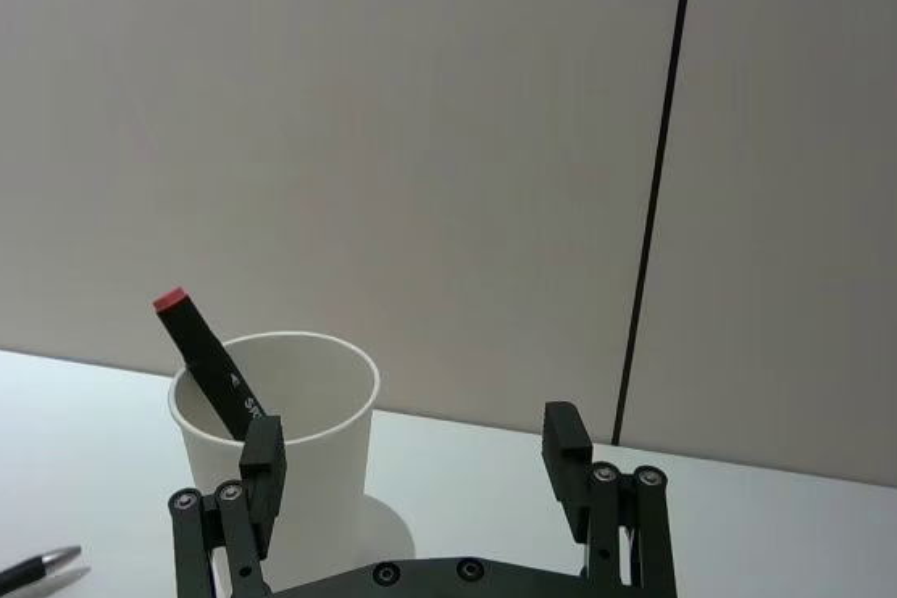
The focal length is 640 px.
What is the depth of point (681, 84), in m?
0.328
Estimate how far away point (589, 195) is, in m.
0.361
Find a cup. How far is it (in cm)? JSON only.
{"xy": [315, 381], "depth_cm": 31.3}
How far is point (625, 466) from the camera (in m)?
0.388
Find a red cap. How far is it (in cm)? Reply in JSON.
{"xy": [171, 297], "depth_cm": 27.9}
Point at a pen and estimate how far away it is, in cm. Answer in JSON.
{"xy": [218, 377], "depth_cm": 28.1}
